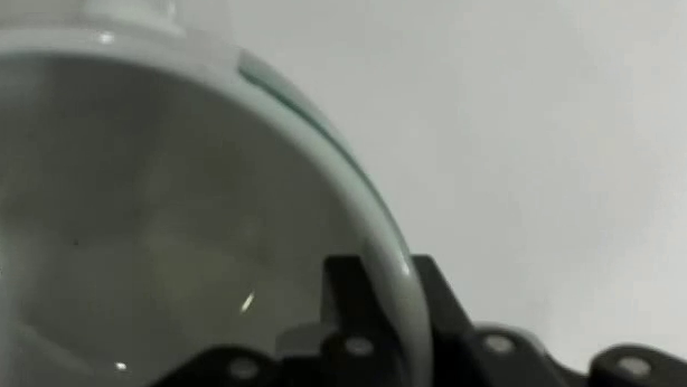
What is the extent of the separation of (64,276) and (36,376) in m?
0.026

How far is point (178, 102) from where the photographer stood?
0.196 metres

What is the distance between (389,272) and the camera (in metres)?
0.139

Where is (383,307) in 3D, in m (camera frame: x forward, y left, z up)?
(0.145, -0.007, -0.020)

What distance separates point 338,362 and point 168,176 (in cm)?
9.7

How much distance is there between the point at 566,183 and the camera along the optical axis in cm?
23.0

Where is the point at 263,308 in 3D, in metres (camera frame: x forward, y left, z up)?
(0.213, 0.021, -0.030)

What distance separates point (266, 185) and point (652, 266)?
11.2cm

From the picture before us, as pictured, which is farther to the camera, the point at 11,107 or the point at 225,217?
the point at 225,217

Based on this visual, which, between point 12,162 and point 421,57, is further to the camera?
point 421,57

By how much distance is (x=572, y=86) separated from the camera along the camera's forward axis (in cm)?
22.2

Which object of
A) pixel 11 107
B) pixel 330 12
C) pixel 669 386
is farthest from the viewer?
pixel 330 12

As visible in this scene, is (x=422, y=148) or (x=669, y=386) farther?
(x=422, y=148)

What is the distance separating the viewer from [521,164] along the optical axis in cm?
22.6

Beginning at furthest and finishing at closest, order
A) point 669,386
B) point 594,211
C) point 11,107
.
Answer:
point 594,211 > point 11,107 > point 669,386

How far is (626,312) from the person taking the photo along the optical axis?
242mm

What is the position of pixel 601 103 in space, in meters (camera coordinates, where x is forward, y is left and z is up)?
(0.225, -0.065, 0.023)

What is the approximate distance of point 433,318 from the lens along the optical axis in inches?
5.63

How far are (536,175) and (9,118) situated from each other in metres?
0.136

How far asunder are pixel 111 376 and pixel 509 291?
112 mm

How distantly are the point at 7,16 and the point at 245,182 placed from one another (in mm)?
72

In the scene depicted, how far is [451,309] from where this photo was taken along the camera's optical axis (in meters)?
0.146

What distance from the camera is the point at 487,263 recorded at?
0.232m
